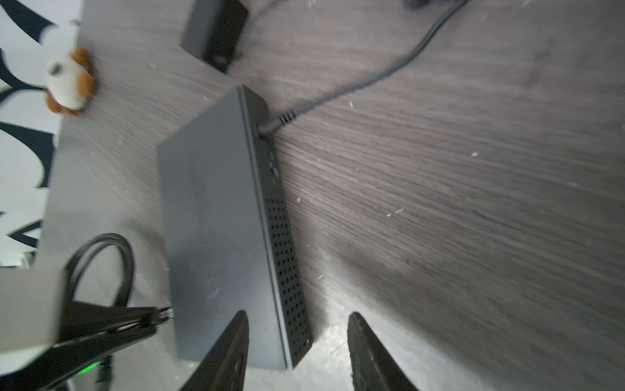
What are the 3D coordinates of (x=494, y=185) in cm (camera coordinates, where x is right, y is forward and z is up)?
(8.6, 9.6, 0.5)

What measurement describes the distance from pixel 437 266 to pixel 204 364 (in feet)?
0.342

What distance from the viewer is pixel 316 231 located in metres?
0.137

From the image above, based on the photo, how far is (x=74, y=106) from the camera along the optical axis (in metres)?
0.327

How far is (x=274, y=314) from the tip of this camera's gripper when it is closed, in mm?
28

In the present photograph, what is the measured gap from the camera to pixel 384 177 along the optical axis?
119 mm

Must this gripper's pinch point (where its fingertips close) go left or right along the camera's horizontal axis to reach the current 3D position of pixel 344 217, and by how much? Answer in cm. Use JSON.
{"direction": "right", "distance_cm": 2.7}

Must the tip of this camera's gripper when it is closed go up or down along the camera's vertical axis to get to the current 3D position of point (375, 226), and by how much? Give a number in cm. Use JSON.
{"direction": "up", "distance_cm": 3.5}

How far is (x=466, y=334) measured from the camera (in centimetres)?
9.8

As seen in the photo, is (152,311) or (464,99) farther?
(152,311)

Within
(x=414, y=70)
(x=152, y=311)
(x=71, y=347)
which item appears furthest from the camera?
(x=152, y=311)

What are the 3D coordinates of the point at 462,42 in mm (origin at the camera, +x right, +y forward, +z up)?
(78, 104, 69)

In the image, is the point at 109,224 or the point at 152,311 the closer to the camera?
the point at 152,311

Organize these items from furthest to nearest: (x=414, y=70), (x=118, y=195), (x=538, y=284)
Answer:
(x=118, y=195), (x=414, y=70), (x=538, y=284)

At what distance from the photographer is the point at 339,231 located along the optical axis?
0.425 feet

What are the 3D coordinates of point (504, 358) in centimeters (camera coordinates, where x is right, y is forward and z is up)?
(8.6, 9.2, -6.3)

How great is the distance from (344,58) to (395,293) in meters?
0.130

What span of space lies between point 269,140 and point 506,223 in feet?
0.434

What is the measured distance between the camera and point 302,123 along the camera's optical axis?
5.75 inches

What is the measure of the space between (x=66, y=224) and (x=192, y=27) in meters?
0.394

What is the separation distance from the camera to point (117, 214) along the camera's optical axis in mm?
272

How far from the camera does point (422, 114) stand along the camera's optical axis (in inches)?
4.38

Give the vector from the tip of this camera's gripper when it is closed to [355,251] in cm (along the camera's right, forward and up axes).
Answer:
(3.3, 3.0, 2.1)

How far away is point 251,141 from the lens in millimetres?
135

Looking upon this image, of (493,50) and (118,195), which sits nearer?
(493,50)

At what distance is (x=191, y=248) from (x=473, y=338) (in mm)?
170

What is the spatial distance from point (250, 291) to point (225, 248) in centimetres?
3.1
